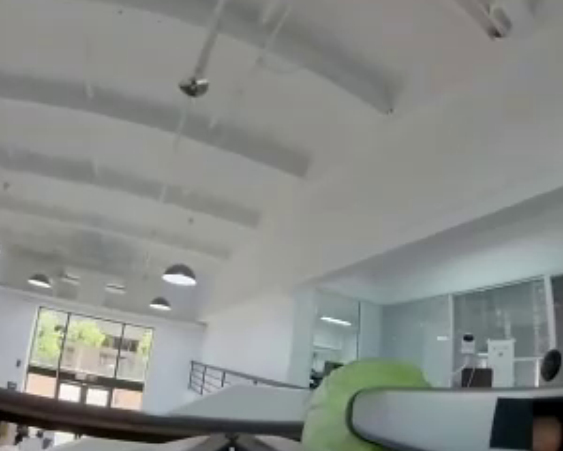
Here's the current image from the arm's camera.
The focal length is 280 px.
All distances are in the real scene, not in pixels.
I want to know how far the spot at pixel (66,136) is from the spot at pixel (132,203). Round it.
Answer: Approximately 1.6 m.
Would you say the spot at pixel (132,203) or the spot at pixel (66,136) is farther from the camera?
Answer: The spot at pixel (132,203) is deeper.
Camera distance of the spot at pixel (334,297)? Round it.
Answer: The depth is 4.4 m.
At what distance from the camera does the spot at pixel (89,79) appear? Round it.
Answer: 2.7 m or so.
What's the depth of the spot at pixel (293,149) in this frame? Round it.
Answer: I'd say 3.8 m.
